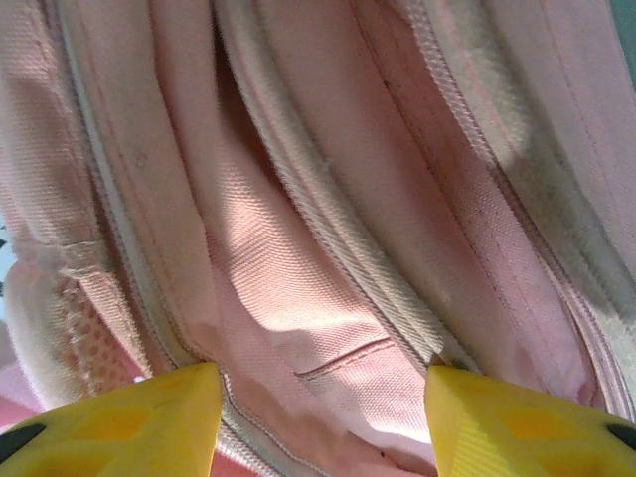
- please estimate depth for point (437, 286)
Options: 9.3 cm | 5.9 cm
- 9.3 cm
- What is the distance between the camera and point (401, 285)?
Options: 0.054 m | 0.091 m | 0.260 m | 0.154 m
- 0.091 m
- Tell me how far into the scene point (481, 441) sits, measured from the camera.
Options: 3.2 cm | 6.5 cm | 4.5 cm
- 6.5 cm
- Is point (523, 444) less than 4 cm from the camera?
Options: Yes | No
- No
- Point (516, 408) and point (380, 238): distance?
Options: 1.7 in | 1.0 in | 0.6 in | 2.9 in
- 1.7 in
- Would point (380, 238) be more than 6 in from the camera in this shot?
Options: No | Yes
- No
